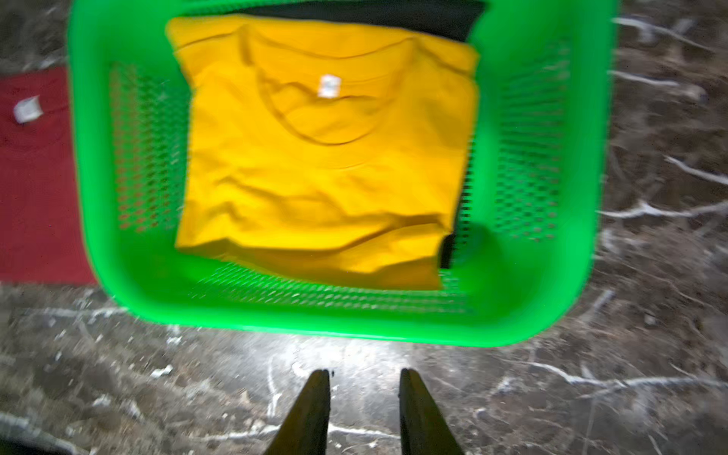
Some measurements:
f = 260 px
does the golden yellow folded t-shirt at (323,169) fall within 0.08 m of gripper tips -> no
